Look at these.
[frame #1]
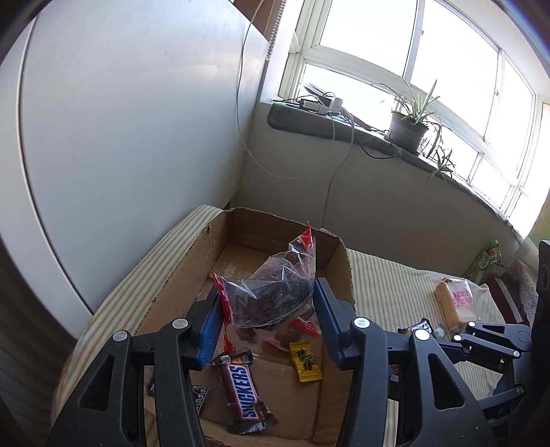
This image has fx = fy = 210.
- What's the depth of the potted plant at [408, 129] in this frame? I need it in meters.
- 0.530 meters
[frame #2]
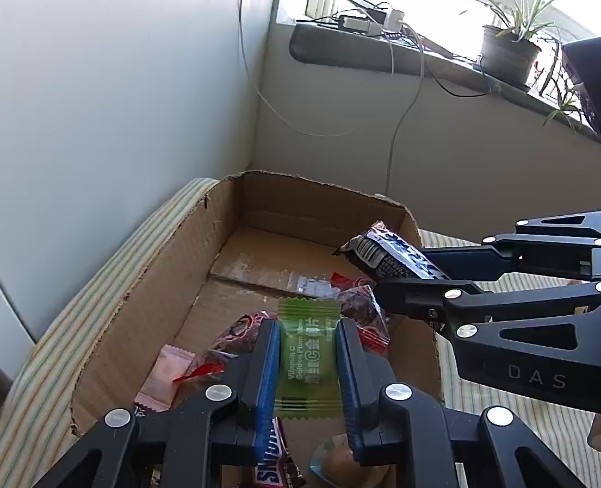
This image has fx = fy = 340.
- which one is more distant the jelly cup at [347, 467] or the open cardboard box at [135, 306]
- the open cardboard box
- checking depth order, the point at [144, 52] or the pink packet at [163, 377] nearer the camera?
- the pink packet at [163, 377]
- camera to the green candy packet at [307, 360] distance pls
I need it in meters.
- 0.114 meters
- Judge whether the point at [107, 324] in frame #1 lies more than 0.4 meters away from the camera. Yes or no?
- no
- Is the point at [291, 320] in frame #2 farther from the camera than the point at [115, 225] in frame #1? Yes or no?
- no
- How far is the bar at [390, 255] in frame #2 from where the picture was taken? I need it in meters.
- 0.163 meters
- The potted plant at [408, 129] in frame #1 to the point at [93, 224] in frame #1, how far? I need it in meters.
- 0.798 meters
